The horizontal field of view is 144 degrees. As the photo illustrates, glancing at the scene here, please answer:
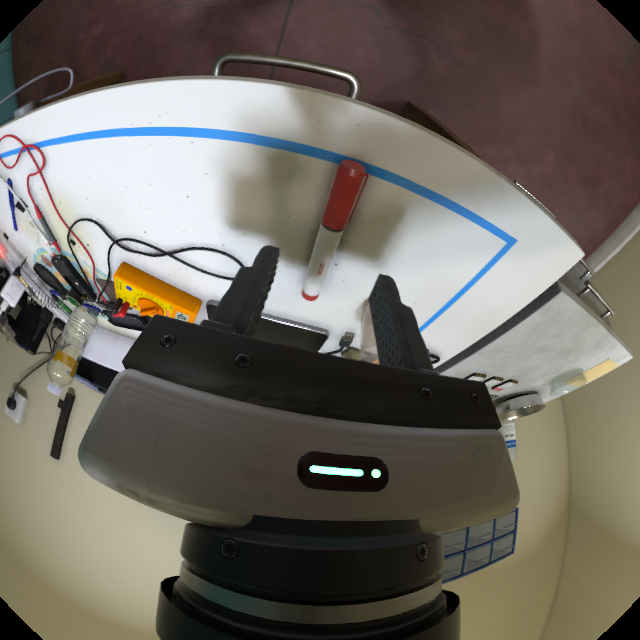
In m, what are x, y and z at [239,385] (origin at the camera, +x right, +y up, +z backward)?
(-0.018, -0.015, -0.054)

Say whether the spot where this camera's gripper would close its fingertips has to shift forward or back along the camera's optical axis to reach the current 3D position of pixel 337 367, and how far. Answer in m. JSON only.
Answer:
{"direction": "back", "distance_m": 0.084}

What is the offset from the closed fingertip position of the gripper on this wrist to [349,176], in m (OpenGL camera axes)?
(0.013, 0.056, 0.018)

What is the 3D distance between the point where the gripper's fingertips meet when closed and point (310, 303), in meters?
0.124

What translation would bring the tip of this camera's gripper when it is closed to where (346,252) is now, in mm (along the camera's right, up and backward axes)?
(18, 29, -57)

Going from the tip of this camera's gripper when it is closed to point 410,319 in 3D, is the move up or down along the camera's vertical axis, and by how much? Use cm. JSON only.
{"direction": "down", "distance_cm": 2.7}

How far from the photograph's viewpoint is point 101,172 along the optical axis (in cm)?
13.8

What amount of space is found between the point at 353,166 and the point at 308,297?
13.0cm

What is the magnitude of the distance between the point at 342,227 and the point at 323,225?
0.013 m

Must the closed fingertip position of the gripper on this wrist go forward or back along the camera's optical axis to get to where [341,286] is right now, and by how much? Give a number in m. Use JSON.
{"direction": "forward", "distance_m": 0.094}

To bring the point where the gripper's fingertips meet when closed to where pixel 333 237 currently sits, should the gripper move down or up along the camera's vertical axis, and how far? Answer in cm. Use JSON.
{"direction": "up", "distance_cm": 3.1}

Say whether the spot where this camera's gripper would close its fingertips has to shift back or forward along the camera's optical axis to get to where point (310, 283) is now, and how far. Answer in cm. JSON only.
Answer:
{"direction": "forward", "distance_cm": 7.1}

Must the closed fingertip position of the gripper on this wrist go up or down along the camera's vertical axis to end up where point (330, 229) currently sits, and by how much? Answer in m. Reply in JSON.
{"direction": "up", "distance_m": 0.035}

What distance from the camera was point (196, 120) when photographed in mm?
116

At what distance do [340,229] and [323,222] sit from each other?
0.50 inches

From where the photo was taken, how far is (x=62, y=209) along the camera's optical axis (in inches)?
6.48

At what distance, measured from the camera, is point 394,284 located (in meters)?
0.141

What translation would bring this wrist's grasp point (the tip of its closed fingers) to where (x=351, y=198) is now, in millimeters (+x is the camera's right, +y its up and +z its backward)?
(16, 49, 4)

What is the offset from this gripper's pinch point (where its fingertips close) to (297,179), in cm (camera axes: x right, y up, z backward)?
(-1.9, 6.8, -0.4)

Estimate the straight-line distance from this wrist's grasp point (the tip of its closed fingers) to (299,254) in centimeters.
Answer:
7.4
